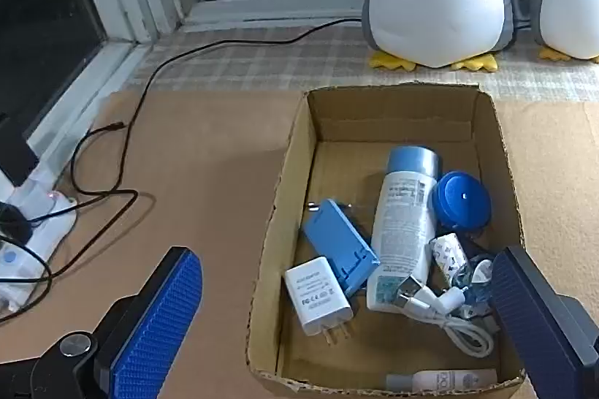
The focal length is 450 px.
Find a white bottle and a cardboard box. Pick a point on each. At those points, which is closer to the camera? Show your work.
White bottle: at (406, 225), depth ≈ 31.8 cm
Cardboard box: at (345, 132), depth ≈ 42.6 cm
Compare the depths: 31.8 < 42.6
Answer: white bottle
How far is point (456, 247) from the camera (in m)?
0.303
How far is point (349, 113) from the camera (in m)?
0.415
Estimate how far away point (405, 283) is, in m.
0.282
